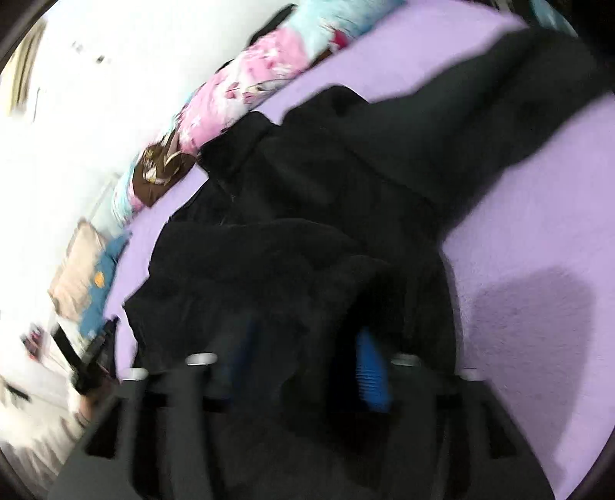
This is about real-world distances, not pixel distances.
A straight line from the point at column 364, row 111 to the point at column 506, row 275 would be 168 mm long.
The camera sees the point at column 506, row 275 at a depth of 87 mm.
The range from the camera to the point at column 481, row 163 is 102 mm.
The straight-line distance between the point at column 163, row 175 and the point at column 391, row 87 is 837 mm.
From the lens, the point at column 364, row 111 is about 172 mm away.
The z-distance from the camera to the point at column 163, row 175 is 754 mm.
The camera sees the point at column 161, row 213 at a depth of 743 mm.
The point at column 378, row 344 sits 88 mm from the camera.
